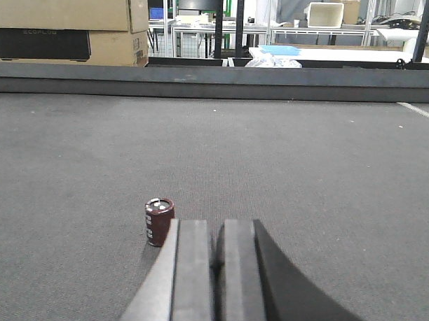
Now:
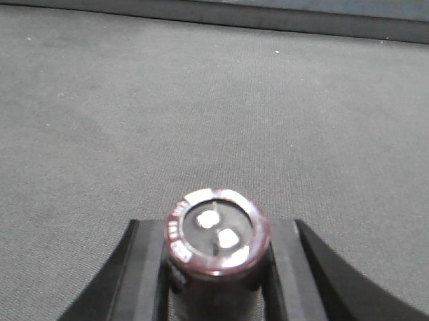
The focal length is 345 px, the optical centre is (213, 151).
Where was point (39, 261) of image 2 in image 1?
[70, 211]
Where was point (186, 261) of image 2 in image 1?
moved
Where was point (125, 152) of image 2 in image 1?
[113, 165]
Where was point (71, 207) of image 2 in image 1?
[84, 190]
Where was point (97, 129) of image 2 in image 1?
[93, 156]
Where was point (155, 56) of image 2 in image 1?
[127, 117]
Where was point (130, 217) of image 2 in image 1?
[121, 192]
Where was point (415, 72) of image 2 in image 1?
[309, 116]
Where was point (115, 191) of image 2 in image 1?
[109, 182]
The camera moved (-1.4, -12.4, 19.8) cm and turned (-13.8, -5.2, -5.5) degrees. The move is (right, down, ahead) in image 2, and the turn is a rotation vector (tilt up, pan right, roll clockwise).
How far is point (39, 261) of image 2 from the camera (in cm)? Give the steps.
Same point in image 1: (70, 211)
Lens distortion: small
Without the rotation = (70, 211) rotated by (13.8, 5.2, 5.5) degrees = (106, 115)
Shift in y = 115 - 261 = -146 px
Pixels from centre = 115 - 151 = -36 px
Depth = (focal length × move down - pixels from centre × move ahead) / shift = (345 × (-12.4) - (-36) × 19.8) / (-146) = (-4278 - (-712.8)) / (-146) = -3565.2 / (-146) = 24.4 cm
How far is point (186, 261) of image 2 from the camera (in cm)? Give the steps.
Same point in image 1: it moved, so can't triangulate
Estimated depth ≈ 9.0 cm
